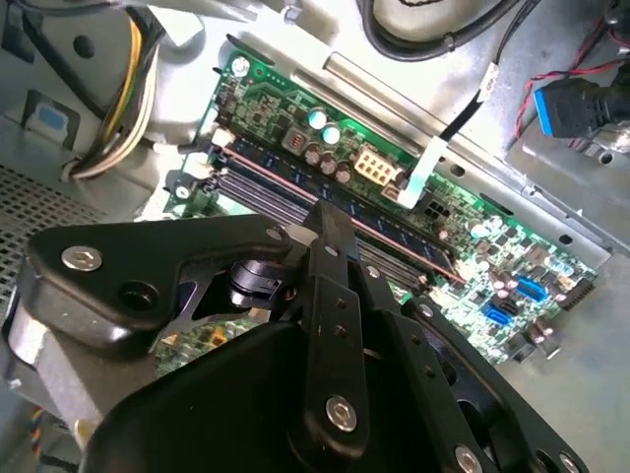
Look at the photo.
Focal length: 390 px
### If I'm looking through this camera, how far away is point column 202, row 376 in centimetres?
6.5 centimetres.

### For the log: distance between point column 202, row 376 and point column 270, row 155 in centimetres?
13.7 centimetres.

### Camera-to-point column 537, row 153 range in centimetres?
18.7 centimetres.

### What distance is point column 107, row 252 from the camera at in centimetres?
7.3 centimetres.

